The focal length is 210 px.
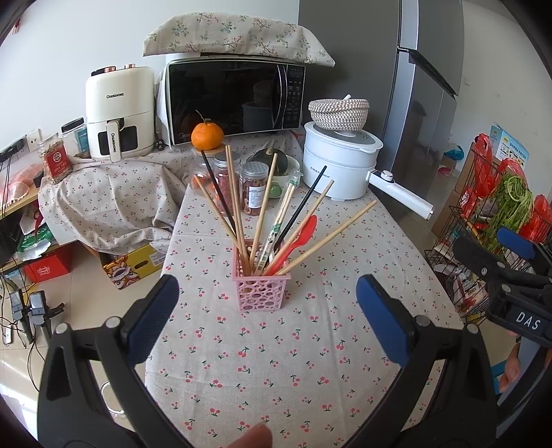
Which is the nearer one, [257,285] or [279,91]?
[257,285]

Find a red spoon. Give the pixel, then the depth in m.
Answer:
[306, 232], 0.271 m

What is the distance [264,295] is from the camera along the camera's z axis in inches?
11.67

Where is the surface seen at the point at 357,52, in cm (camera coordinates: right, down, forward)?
(33.3, -60.4, 55.0)

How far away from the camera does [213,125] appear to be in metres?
0.484

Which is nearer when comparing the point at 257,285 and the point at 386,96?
the point at 257,285

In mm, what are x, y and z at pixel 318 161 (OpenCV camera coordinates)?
(139, -150, 547)

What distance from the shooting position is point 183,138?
0.551 meters

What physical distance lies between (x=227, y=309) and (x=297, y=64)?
72.9cm

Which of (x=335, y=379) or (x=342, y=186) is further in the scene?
(x=342, y=186)

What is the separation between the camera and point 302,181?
2.165 ft

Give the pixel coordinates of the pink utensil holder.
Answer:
(260,292)

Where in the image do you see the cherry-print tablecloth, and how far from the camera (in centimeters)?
[276, 361], 25.8 centimeters

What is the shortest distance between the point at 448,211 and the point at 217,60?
1.290m

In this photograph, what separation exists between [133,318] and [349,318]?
34.4 centimetres

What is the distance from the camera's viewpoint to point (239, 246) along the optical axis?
0.981 feet

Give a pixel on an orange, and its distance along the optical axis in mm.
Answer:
(206, 136), 477 mm

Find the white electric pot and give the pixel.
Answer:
(340, 167)

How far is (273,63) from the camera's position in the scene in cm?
53.4

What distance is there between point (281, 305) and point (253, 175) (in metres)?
0.271

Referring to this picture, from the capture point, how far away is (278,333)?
29.7 centimetres

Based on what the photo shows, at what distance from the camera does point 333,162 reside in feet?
1.702

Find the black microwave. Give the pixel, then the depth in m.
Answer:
(235, 98), 0.560 m
